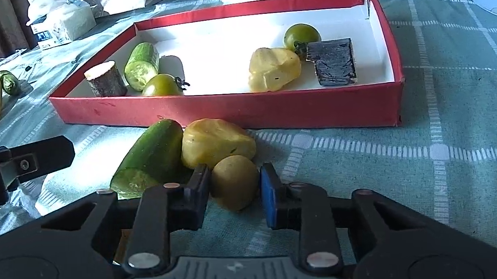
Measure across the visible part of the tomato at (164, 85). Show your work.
Actual size ~ 2.7 cm
Edges: (145, 85), (178, 85)
Apparent size = 178 - 145 = 33 px
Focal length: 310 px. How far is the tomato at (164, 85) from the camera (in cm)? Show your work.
Depth = focal length * actual size / apparent size = 310 * 2.7 / 33 = 25.4 cm
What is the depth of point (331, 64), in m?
0.213
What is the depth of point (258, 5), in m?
0.353
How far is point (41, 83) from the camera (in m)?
0.422
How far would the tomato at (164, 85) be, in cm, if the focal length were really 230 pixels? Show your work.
Depth = focal length * actual size / apparent size = 230 * 2.7 / 33 = 18.8 cm
